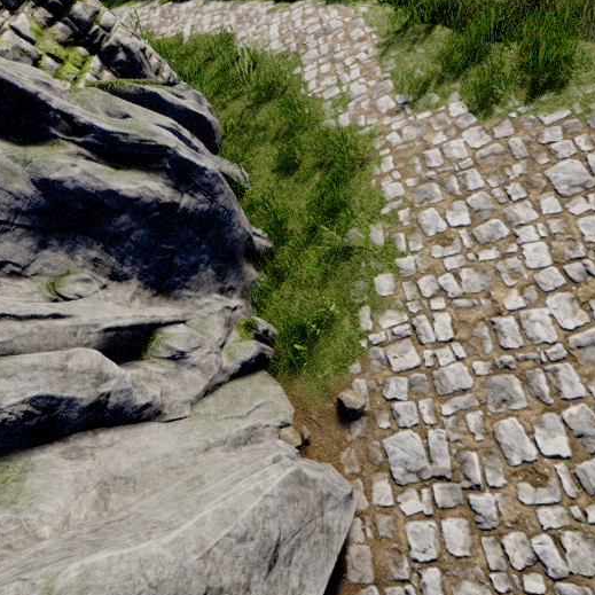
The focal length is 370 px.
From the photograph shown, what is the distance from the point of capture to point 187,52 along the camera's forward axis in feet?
35.5

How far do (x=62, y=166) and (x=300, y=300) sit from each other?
2.94 m

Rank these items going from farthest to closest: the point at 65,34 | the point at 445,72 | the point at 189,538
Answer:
the point at 65,34
the point at 445,72
the point at 189,538

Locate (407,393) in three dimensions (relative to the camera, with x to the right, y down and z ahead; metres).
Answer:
(1.26, 1.10, 4.13)

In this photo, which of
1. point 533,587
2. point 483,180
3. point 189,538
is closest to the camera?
point 189,538

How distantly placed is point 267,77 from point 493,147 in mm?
5726

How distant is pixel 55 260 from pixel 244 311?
211 cm

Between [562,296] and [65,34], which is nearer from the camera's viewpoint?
[562,296]

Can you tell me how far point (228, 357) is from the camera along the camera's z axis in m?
4.22

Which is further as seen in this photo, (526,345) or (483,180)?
(483,180)

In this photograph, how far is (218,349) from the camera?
165 inches

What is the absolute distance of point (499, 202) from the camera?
15.4 ft

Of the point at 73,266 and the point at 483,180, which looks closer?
the point at 73,266

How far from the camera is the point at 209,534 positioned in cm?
208

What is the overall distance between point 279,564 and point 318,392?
2152 millimetres

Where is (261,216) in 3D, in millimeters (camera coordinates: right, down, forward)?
(-580, -1346, 6106)

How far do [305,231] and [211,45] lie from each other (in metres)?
8.54

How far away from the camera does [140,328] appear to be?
3597 mm

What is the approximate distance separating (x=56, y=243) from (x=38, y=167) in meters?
0.66

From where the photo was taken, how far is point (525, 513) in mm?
3457

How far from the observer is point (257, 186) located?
21.5ft

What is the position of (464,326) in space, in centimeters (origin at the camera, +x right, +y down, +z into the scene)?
(196, 34, 423)

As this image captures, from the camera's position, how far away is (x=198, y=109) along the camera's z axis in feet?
23.2
